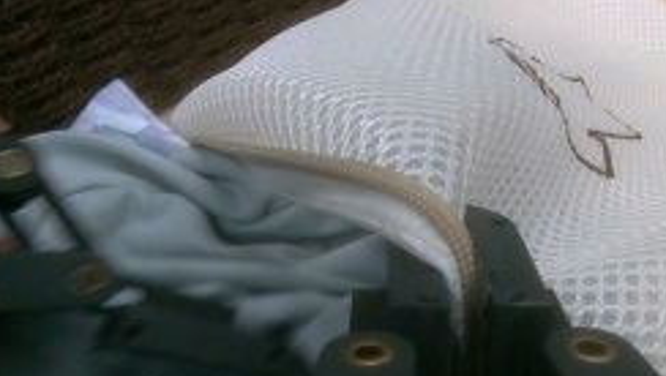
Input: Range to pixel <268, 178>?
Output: Approximately 14.3cm.
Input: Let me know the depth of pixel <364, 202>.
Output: That's 11.1cm.
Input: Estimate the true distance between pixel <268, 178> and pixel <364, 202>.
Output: Roughly 3.9cm in a straight line.
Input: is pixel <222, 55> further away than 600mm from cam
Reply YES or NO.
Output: NO.
